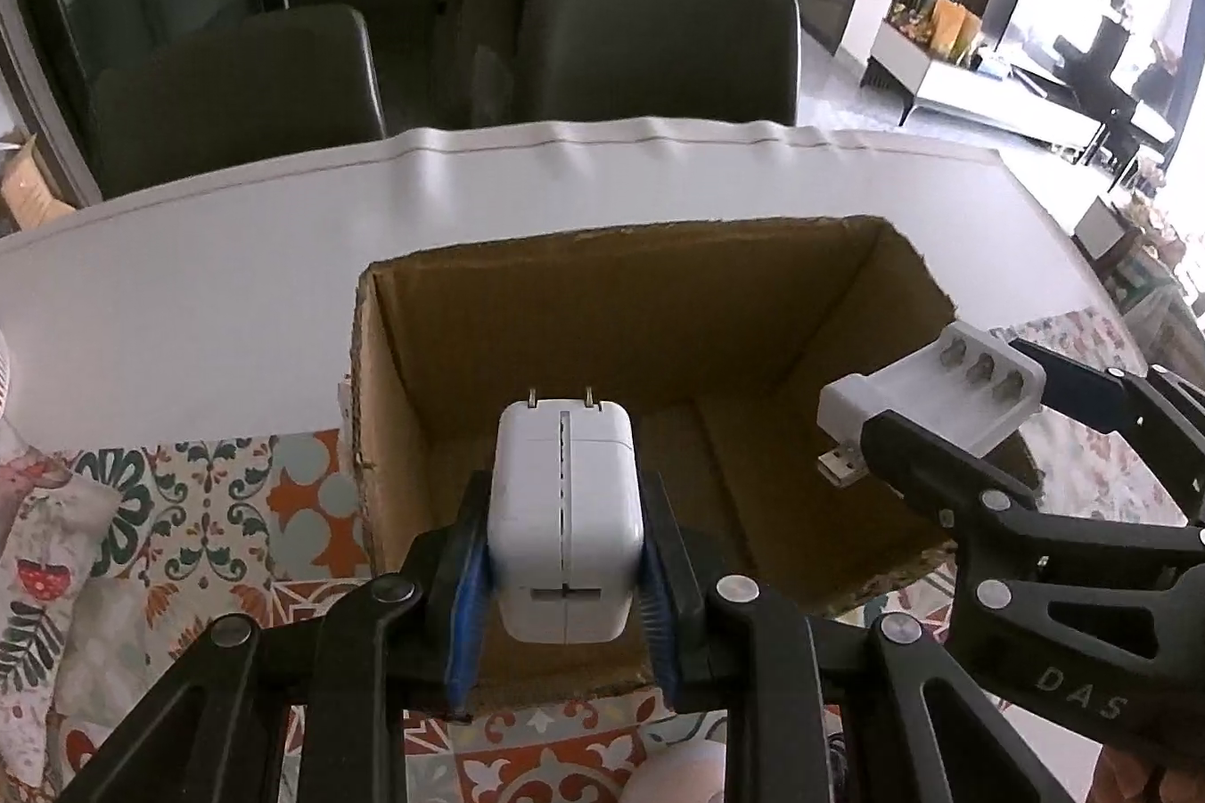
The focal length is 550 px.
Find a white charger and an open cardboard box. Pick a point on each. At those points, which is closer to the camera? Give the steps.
White charger: pixel (564, 528), depth ≈ 9.3 cm
Open cardboard box: pixel (481, 368), depth ≈ 24.7 cm
Comparison: 9.3 < 24.7
Closer to the camera: white charger
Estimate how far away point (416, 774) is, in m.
0.21
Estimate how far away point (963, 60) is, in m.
1.79
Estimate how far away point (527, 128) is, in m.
0.50
